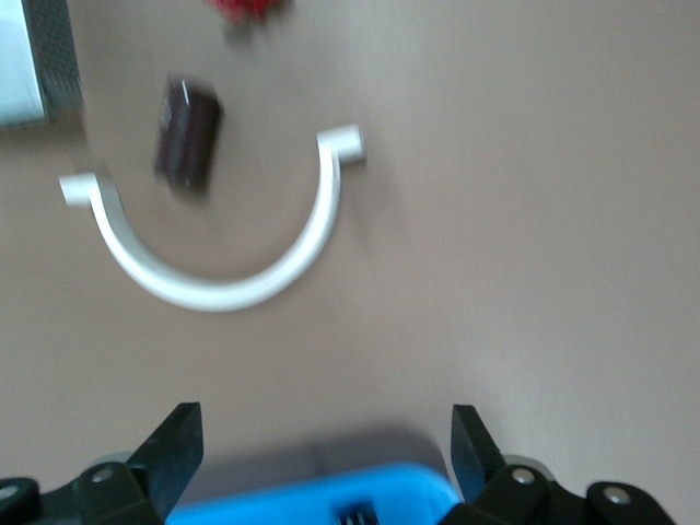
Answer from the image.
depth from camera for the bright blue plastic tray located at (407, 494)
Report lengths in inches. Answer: I'd say 11.7 inches.
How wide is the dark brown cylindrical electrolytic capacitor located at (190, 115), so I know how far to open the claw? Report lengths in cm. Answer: Something like 3.4 centimetres.
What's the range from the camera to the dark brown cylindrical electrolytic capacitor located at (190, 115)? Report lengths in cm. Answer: It's about 26.0 centimetres away.
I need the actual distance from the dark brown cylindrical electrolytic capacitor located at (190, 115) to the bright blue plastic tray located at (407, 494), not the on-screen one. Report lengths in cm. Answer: About 29.2 centimetres apart.
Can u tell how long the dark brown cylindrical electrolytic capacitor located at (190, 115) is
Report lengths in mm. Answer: Looks like 66 millimetres.
